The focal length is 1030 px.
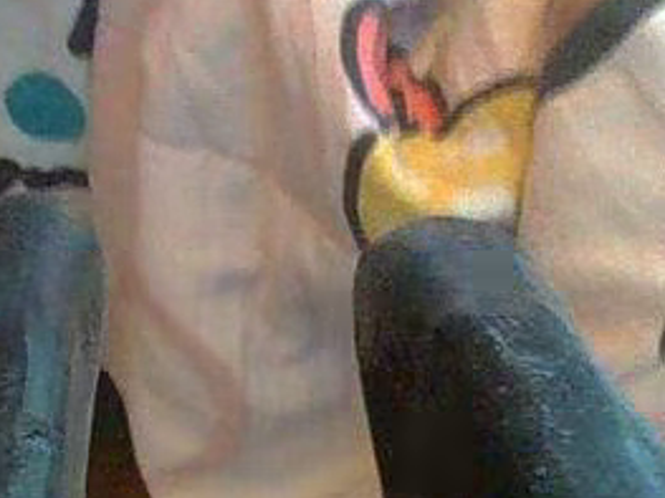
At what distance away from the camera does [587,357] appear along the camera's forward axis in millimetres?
78

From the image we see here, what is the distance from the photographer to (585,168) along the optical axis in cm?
21.7

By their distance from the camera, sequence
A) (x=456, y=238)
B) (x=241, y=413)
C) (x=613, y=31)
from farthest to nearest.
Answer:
(x=241, y=413)
(x=613, y=31)
(x=456, y=238)

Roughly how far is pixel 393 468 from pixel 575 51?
14.5 cm

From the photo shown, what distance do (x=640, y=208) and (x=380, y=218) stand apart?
55 millimetres

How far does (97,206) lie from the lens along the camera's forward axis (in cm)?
30.7

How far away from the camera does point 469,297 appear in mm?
84

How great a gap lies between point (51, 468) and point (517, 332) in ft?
0.12

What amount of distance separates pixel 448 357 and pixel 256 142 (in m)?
0.17

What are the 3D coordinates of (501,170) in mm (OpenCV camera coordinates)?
(35, -17, 226)

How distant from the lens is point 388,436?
0.10 metres

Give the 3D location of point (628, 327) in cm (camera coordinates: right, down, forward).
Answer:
(5.5, 1.5, 20.9)

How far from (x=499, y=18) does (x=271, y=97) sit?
5.3 centimetres

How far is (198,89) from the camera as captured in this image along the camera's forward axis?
24.9cm

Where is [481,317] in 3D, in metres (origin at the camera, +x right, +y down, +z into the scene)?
(0.011, 0.005, 0.081)

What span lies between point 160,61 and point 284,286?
0.07 metres

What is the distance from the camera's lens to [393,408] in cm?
9.5

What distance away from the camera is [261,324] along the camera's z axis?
271 mm

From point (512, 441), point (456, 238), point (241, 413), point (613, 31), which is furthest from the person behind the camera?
point (241, 413)

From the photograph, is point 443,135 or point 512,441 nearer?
point 512,441

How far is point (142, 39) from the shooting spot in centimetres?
26.5

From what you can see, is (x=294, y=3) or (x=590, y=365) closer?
(x=590, y=365)
